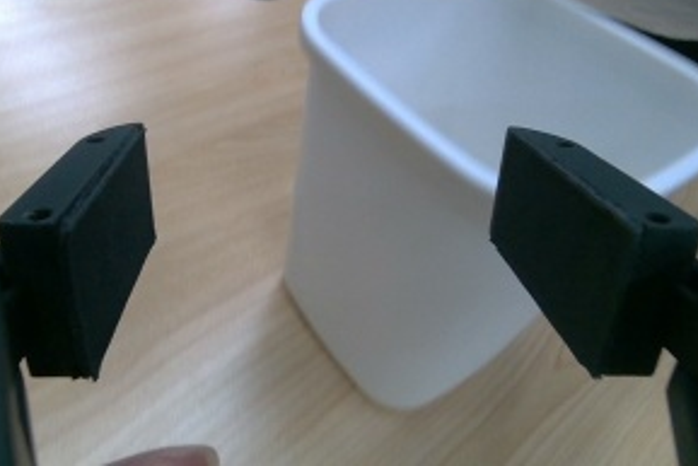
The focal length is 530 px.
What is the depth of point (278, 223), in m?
0.315
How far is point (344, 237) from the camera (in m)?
0.204
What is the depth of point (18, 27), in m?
0.425
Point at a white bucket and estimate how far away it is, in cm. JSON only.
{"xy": [460, 54], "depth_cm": 24.8}
